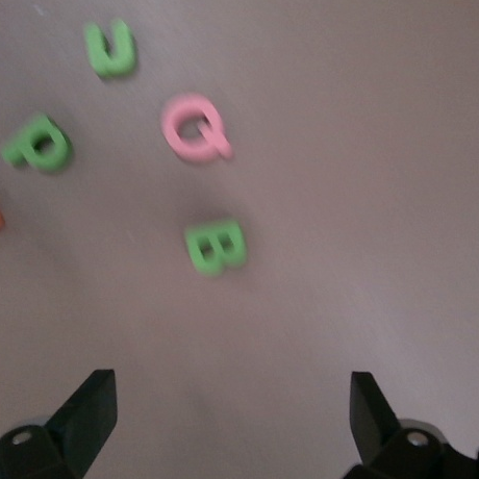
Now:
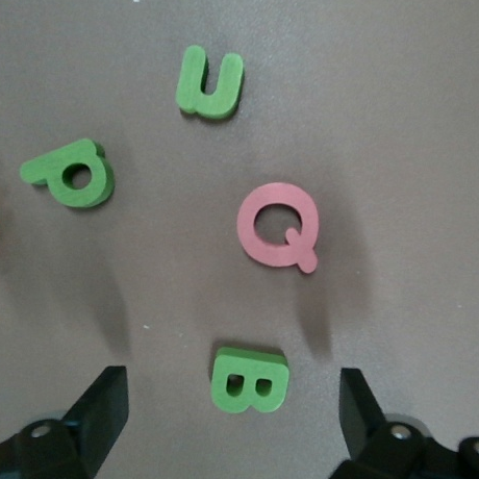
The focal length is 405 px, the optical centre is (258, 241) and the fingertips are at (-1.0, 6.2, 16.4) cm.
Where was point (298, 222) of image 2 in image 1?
[206, 121]
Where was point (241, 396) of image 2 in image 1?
[215, 259]
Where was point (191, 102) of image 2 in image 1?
[102, 65]
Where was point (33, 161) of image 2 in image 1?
[8, 143]
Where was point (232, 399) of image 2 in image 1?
[210, 264]
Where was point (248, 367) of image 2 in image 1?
[210, 233]
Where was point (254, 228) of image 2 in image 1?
[179, 138]
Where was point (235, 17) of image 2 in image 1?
out of view
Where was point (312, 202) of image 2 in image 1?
[210, 103]
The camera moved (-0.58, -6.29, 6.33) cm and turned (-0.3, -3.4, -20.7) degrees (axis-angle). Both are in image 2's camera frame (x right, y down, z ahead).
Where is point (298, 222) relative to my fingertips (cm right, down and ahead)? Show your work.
In image 1: (206, 121)
Lens distortion: small
Corrected for the turn = (206, 121) rotated by (0.3, 3.4, 20.7) degrees = (276, 113)
Shift in y = 113 - 222 = -109 px
Pixels from centre = 113 - 241 = -128 px
Depth = (focal length * move down - pixels from centre * move ahead) / shift = (405 * (-6.29) - (-128) * 6.33) / (-109) = (-2547.45 - (-810.24)) / (-109) = -1737.21 / (-109) = 15.9 cm
Right of the camera = (x - centre x) * depth / focal length = (298 - 258) * 15.9 / 405 = 1.6 cm
Down from the camera = (y - centre y) * depth / focal length = (222 - 241) * 15.9 / 405 = -0.7 cm
Offset = (right, down, depth) - fingertips = (1.6, -0.7, 15.9) - (-1.0, 6.2, 16.4) = (2.6, -6.9, -0.5) cm
Between the fingers? no
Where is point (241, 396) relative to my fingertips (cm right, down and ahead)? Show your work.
In image 1: (215, 259)
Lens distortion: small
Corrected for the turn = (215, 259) rotated by (0.3, 3.4, 20.7) degrees = (235, 245)
Shift in y = 245 - 396 = -151 px
Pixels from centre = 245 - 241 = 4 px
Depth = (focal length * move down - pixels from centre * move ahead) / shift = (405 * (-6.29) - 4 * 6.33) / (-151) = (-2547.45 - 25.32) / (-151) = -2572.77 / (-151) = 17.0 cm
Right of the camera = (x - centre x) * depth / focal length = (241 - 258) * 17.0 / 405 = -0.7 cm
Down from the camera = (y - centre y) * depth / focal length = (396 - 241) * 17.0 / 405 = 6.5 cm
Offset = (right, down, depth) - fingertips = (-0.7, 6.5, 17.0) - (-1.0, 6.2, 16.4) = (0.3, 0.3, 0.6) cm
Between the fingers? maybe
